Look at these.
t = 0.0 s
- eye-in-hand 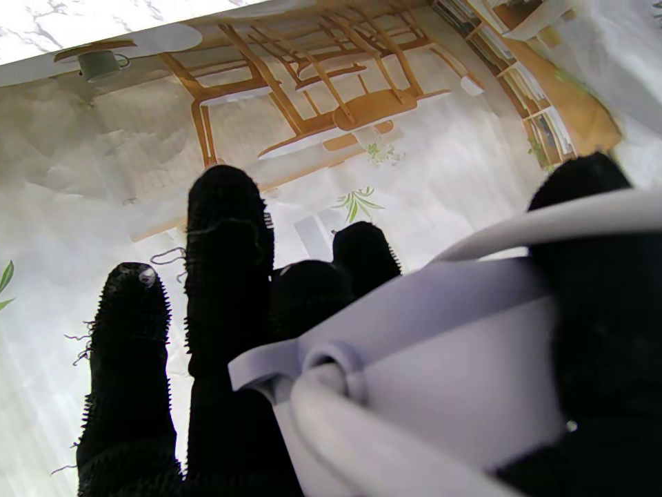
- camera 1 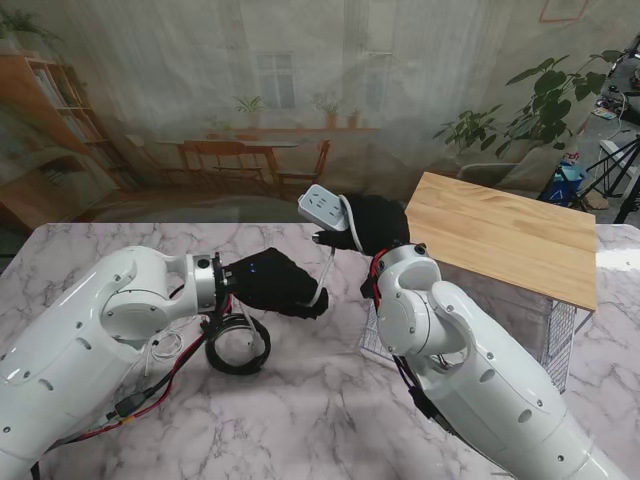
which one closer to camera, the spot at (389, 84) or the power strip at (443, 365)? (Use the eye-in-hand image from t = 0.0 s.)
The power strip at (443, 365)

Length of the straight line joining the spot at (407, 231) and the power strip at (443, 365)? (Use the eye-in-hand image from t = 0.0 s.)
59.8 cm

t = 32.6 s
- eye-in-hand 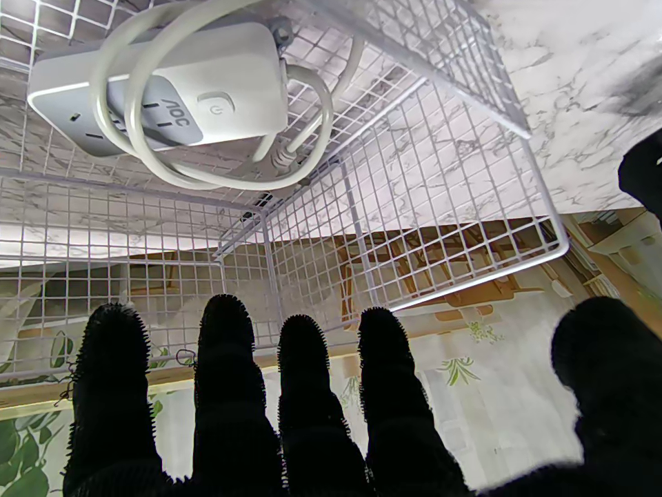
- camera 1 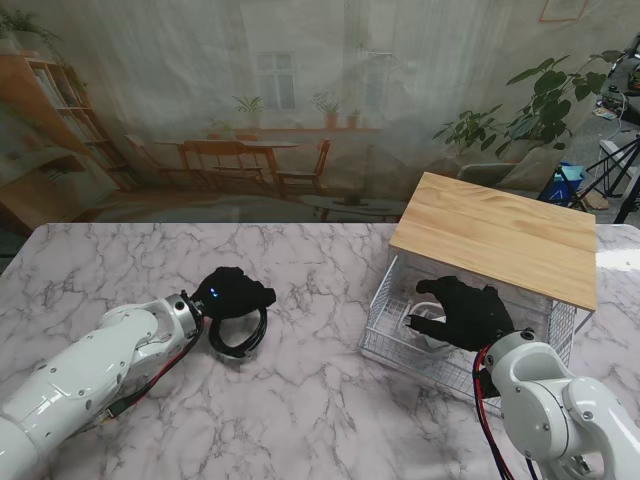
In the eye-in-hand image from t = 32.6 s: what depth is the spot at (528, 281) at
91.6 cm

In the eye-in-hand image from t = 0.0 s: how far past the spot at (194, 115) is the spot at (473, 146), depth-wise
12.0 cm

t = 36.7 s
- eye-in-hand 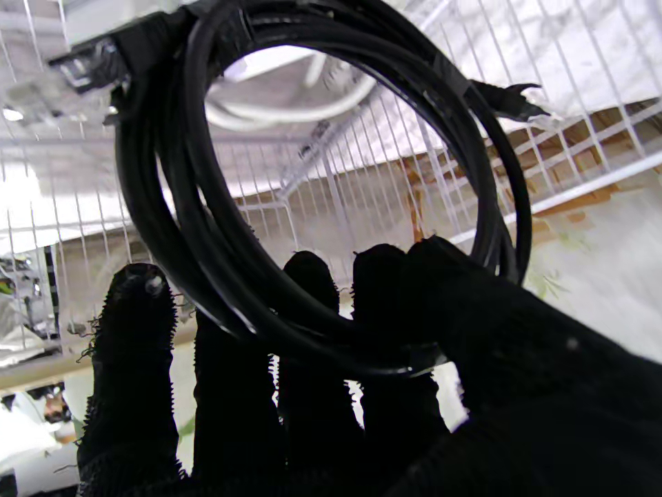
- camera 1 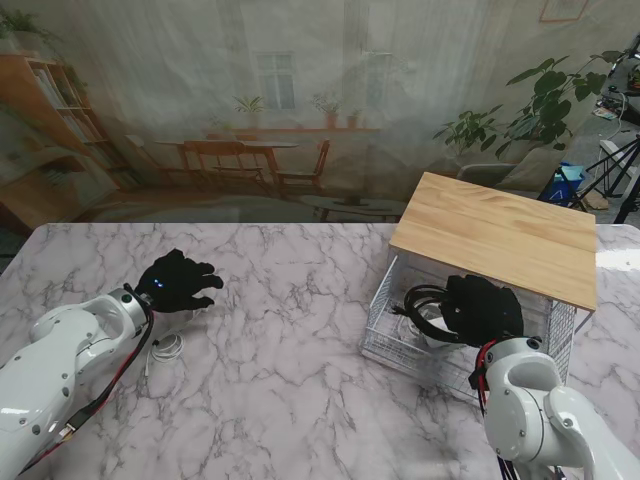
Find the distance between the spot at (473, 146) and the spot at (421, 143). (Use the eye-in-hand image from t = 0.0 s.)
11.5 cm

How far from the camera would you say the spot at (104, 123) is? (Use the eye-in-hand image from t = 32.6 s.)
16.9 cm

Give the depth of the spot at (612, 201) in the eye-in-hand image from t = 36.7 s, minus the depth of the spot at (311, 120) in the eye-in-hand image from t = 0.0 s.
11.0 cm

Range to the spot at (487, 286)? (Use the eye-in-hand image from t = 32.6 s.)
87.6 cm

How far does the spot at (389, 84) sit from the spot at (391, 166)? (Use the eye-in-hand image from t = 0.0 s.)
18.3 cm

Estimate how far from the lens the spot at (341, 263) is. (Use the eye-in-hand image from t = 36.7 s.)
73.2 cm

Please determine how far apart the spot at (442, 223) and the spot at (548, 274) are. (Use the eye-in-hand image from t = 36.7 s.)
21.4 cm

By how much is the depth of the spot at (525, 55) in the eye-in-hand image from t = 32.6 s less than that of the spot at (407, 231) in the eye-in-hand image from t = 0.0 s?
36.9 cm

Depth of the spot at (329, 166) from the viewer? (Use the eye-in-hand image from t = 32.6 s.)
31.5 cm

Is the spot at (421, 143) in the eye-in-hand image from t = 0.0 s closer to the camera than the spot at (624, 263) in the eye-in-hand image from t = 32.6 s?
Yes

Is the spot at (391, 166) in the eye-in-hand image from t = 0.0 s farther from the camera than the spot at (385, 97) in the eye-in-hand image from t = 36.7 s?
Yes

